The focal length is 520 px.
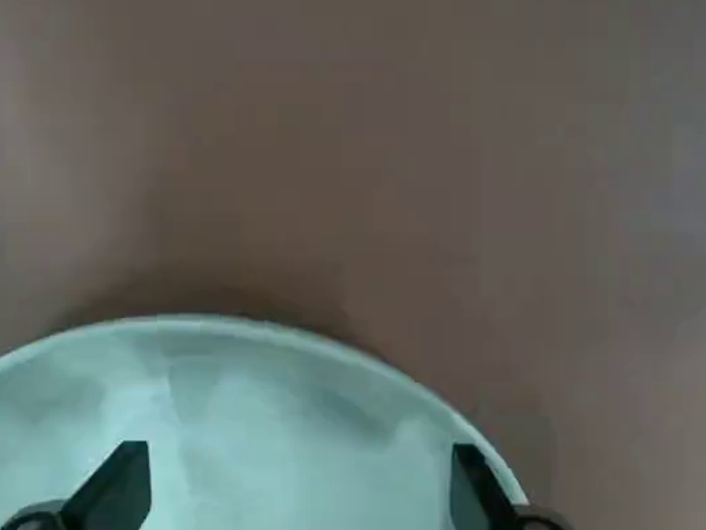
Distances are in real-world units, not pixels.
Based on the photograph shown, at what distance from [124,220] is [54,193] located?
19mm

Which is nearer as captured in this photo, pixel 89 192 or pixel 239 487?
pixel 89 192

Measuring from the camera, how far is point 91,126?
126mm

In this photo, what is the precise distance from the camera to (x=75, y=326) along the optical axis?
14.9cm

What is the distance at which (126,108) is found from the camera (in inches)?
4.90

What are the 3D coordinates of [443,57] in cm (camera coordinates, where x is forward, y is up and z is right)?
(12.1, 4.7, 2.0)

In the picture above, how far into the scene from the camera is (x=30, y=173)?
13.1 cm

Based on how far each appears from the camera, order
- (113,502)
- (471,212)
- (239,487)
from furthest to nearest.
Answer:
1. (239,487)
2. (471,212)
3. (113,502)

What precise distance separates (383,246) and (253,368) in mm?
53

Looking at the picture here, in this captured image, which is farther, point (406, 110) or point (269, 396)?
point (269, 396)

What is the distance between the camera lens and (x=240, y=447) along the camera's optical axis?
0.163 m

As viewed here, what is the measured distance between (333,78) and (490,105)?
0.037 m

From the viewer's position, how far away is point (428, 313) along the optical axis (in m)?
0.147

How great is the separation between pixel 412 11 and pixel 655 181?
7.3cm

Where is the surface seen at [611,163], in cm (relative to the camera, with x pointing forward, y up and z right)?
(13.0, 2.5, 6.3)

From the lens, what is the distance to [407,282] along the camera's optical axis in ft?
0.469

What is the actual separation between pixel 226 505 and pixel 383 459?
2.24 inches

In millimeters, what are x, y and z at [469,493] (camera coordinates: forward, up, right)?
(118, -52, 27)

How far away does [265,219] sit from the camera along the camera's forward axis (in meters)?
0.136

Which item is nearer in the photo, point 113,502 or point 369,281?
point 113,502

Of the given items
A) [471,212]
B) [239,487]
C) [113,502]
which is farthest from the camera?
[239,487]

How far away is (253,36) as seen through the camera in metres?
0.119

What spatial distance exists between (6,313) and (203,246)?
6.5 centimetres
